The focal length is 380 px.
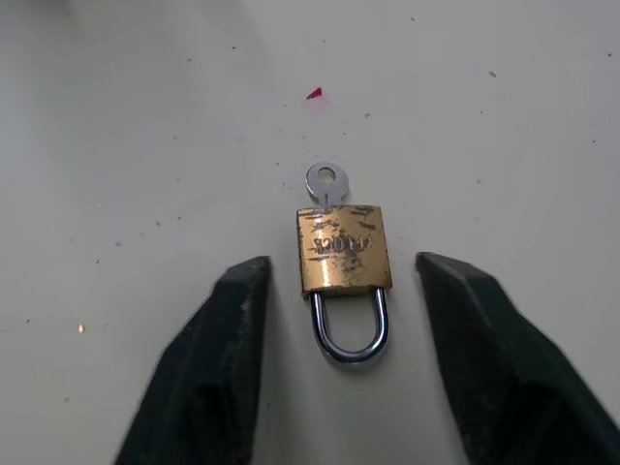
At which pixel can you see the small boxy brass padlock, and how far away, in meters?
(343, 250), 0.103 meters

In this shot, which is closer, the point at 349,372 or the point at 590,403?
the point at 590,403

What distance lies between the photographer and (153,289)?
105 millimetres

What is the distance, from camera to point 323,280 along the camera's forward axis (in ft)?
0.327

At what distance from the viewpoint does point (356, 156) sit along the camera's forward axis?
0.128 m

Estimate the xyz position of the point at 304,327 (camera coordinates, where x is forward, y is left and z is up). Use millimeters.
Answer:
(104, 1, -26)

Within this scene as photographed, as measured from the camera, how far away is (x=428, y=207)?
12.4 centimetres

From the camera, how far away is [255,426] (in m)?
0.086

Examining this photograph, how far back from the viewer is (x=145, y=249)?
4.30 inches

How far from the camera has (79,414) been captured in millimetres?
93

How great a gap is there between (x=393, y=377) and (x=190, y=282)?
0.061 m

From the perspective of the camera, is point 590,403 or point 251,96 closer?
point 590,403

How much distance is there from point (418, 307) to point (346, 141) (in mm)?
60

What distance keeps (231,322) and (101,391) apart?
0.166 feet

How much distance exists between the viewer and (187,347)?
68 millimetres

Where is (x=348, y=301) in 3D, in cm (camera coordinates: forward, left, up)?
(10.7, -1.1, -1.9)

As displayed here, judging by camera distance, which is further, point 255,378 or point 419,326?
point 419,326
